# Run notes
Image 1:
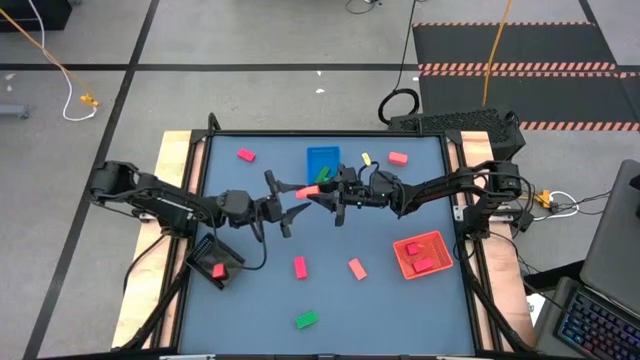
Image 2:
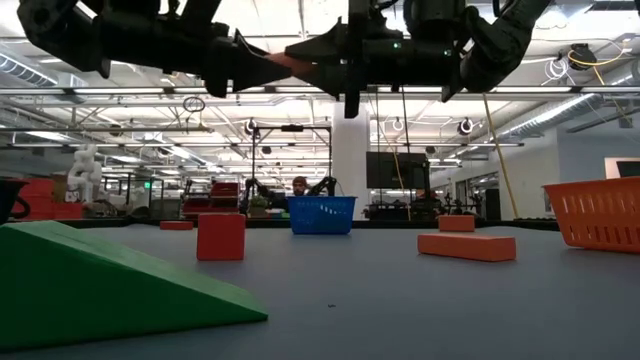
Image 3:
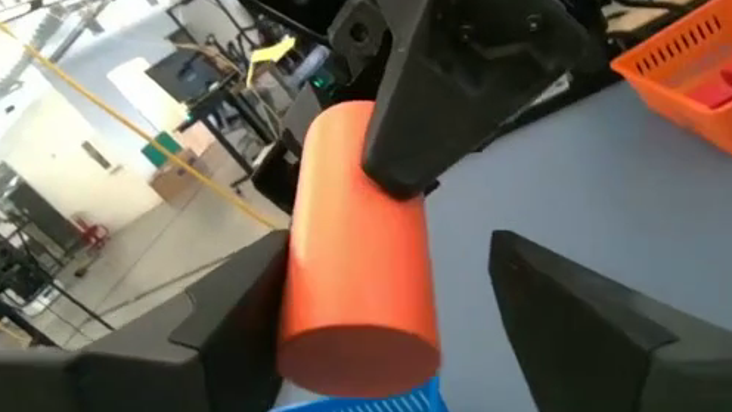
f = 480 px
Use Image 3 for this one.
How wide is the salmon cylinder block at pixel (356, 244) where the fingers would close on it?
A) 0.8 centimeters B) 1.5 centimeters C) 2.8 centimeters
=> C
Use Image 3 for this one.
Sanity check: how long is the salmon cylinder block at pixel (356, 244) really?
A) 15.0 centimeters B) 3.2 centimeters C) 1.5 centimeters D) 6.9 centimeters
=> D
